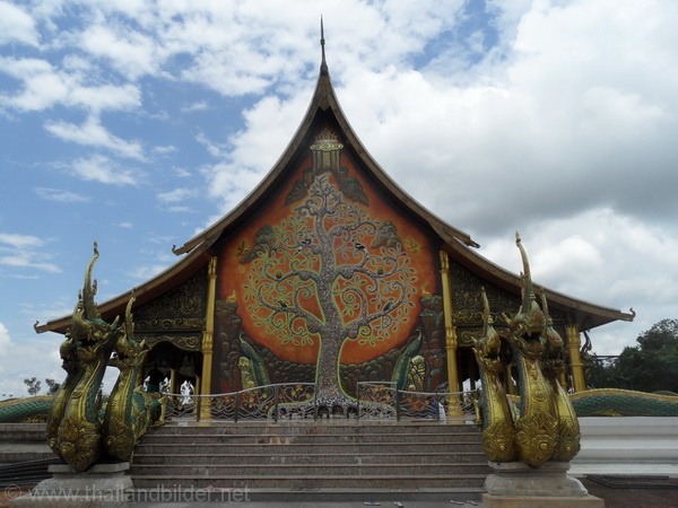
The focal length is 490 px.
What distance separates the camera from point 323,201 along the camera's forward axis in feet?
34.6

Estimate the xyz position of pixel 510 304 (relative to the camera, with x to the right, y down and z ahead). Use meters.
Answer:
(3.39, 1.00, 9.62)

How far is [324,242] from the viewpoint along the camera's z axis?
10.3 meters

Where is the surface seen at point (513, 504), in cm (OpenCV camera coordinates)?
(156, 224, 434)

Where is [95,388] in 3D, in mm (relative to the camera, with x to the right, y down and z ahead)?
(-2522, 1399, 5031)

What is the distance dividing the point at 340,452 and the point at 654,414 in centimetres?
440

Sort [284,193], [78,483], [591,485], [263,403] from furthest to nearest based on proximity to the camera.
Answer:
[284,193] > [263,403] > [591,485] > [78,483]

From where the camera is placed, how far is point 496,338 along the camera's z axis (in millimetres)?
5062

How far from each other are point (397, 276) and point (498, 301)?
2076 mm

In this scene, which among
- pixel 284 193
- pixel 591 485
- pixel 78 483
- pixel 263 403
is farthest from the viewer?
pixel 284 193

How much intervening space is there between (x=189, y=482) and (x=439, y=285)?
20.2ft

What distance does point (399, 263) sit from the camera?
33.2 feet

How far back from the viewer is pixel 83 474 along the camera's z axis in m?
4.84

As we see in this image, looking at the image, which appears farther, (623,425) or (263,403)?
(263,403)

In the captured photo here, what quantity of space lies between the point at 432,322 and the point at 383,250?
1800 millimetres

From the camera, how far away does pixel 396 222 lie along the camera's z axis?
1045 centimetres

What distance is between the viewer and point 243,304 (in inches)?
391

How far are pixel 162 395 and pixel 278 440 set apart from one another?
6.28 feet

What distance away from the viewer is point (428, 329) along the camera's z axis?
9.64 metres

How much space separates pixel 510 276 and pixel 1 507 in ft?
27.1

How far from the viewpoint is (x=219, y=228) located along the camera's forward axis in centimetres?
991

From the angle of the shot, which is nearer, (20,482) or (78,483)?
(78,483)

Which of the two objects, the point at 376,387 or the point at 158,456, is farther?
the point at 376,387
